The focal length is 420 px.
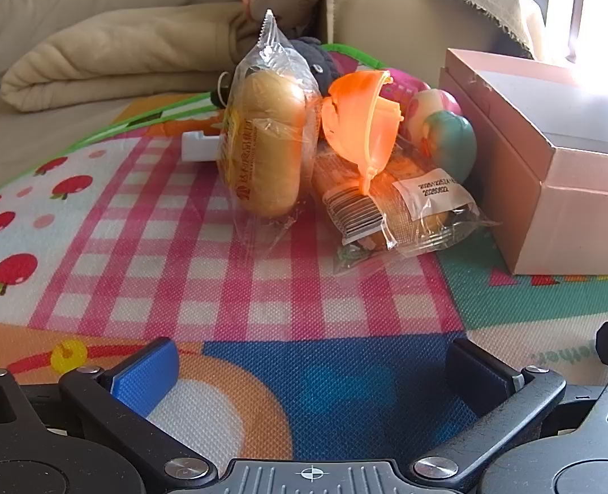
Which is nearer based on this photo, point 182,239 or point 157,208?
point 182,239

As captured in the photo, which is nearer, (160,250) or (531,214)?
(531,214)

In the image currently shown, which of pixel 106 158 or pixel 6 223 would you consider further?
pixel 106 158

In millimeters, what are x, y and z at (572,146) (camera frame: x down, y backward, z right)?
(-91, -321, 243)

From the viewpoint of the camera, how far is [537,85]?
0.310 meters

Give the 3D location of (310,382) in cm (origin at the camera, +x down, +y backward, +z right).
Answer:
(5.0, -15.1, 0.2)

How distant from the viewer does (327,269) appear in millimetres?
200

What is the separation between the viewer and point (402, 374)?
0.152 m

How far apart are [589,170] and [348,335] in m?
0.129

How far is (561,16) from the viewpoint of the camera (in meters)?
2.575

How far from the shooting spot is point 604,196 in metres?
0.158

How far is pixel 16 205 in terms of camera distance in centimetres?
24.7

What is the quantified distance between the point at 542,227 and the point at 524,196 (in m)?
0.018

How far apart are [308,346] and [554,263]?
12.9cm

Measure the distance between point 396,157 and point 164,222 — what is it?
13.0 cm

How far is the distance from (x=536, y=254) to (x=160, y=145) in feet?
0.875

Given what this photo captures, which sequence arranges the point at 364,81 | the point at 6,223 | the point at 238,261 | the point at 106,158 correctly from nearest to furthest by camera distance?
the point at 364,81 → the point at 238,261 → the point at 6,223 → the point at 106,158

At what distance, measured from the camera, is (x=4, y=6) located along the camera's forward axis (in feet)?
2.724

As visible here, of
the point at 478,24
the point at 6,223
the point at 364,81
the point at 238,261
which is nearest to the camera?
the point at 364,81

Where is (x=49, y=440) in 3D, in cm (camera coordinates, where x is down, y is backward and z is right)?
(3.5, -6.0, -4.6)

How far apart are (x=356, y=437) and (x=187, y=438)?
0.189 feet

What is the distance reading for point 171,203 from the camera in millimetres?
241

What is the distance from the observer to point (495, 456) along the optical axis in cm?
6.5
